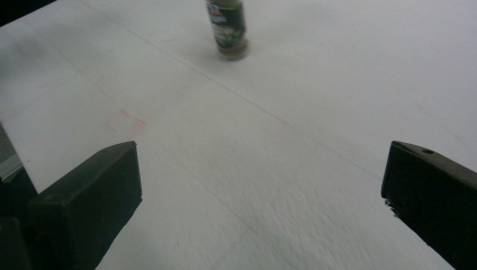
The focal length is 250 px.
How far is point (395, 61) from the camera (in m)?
0.25
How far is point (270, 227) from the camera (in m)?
0.18
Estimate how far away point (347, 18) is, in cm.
30.6
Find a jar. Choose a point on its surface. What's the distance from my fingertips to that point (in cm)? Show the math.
Where the fingertips would meet: at (257, 149), depth ~ 11.2 cm
Jar: at (228, 29), depth ~ 25.7 cm
Ahead = object depth - fingertip depth = 25.7 - 11.2 = 14.5 cm
Right of the fingertips ~ -1.8 cm
Down from the fingertips ~ -11.7 cm
Total distance = sqrt(ahead**2 + right**2 + down**2) = sqrt(14.5**2 + (-1.8)**2 + (-11.7)**2) = 18.7 cm
